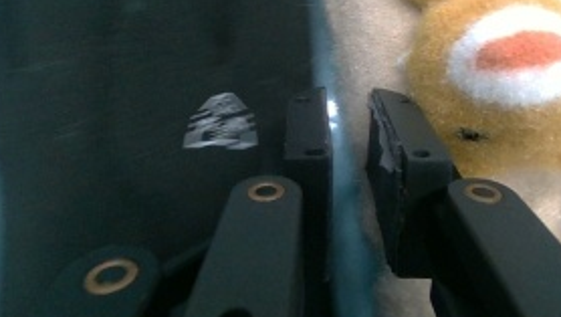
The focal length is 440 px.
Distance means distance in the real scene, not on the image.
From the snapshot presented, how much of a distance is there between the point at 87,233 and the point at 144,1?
0.207 feet

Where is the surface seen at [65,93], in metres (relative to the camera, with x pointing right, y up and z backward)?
(-0.058, 0.018, -0.123)

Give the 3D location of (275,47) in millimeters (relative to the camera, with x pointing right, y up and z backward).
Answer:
(-1, 29, -113)

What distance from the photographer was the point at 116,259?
66 millimetres

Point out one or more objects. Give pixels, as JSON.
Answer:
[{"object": "plush toy", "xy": [521, 47]}]

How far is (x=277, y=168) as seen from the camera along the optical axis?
0.11m

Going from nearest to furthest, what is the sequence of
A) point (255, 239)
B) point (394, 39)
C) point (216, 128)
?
1. point (255, 239)
2. point (394, 39)
3. point (216, 128)

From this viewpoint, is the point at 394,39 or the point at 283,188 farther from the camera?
the point at 394,39

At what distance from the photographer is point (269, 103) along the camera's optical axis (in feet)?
0.36

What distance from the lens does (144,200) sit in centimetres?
11.4

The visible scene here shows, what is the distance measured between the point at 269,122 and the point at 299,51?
20 mm

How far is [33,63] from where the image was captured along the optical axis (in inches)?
4.83

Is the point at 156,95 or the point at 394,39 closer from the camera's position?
the point at 394,39

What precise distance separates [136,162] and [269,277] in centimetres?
7.7

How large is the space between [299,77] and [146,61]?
0.04 metres

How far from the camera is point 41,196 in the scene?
0.415 feet

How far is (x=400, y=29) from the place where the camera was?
0.348ft

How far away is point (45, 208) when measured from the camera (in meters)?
0.12
